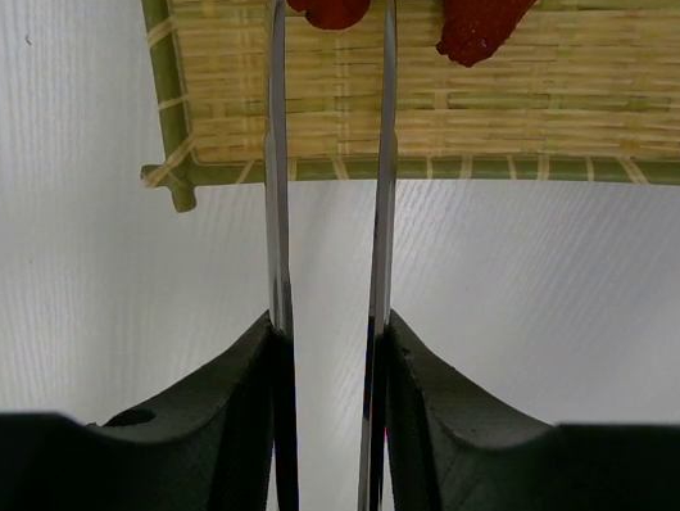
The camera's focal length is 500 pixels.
Input: camera to the surface at 562,283 distance pls
In millimeters, please. No need to be exact.
Output: 235mm
Input: In three-dimensional space, how far apart are the surface at 562,283 and the surface at 576,8? In millimeters, please. No need to be exact.
Output: 120mm
Input: For the surface at 381,209 and the surface at 404,362, whose distance to the camera is larger?
Output: the surface at 381,209
Input: depth of the surface at 299,236
In millimeters, please. No need to be exact.
Output: 229mm
Input: What's the range from the camera to the surface at 186,44? In millimeters, please. No need to be exact.
Output: 178mm
